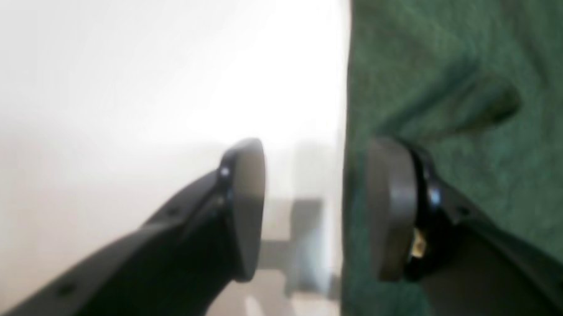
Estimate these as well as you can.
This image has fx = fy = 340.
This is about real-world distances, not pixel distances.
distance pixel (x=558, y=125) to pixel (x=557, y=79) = 2 centimetres.
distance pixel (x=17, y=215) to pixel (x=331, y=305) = 14 centimetres.
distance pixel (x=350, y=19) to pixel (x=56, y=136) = 13 centimetres.
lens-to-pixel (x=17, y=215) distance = 16 centimetres.
